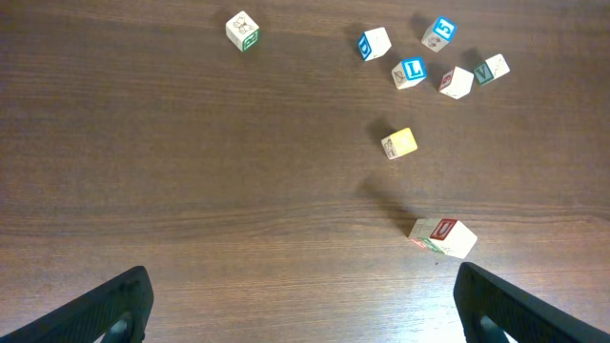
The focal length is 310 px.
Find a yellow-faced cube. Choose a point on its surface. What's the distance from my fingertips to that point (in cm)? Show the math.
Where the fingertips would meet: pixel (303, 281), depth ≈ 9.5 cm
Yellow-faced cube: pixel (398, 143), depth ≈ 40.6 cm
Ahead = object depth - fingertip depth = 40.6 - 9.5 = 31.1 cm
Right of the fingertips ≈ 12.3 cm
Down from the fingertips ≈ -7.1 cm
Straight-line distance = √(ahead² + right² + down²) = √(31.1² + 12.3² + (-7.1)²) = 34.2 cm
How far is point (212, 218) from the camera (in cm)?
37.9
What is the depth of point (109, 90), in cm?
37.8
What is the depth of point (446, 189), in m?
0.442
